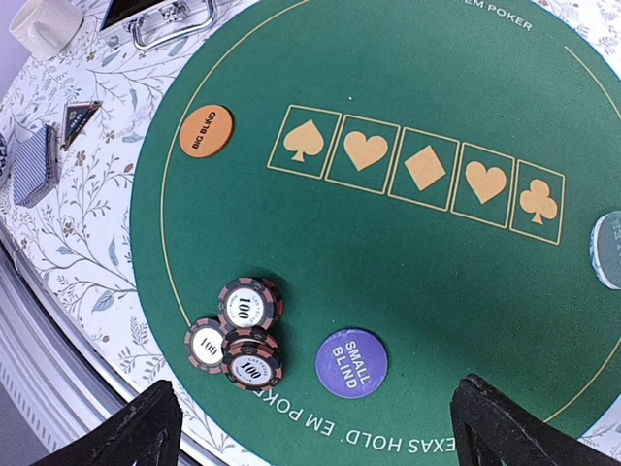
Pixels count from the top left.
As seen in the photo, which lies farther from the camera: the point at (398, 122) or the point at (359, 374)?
the point at (398, 122)

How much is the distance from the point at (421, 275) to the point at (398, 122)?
11.1cm

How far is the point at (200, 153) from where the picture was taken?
25.0cm

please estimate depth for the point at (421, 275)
20.7cm

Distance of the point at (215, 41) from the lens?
28.0cm

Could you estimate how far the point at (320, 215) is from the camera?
22.7cm

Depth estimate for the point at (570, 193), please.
19.6cm

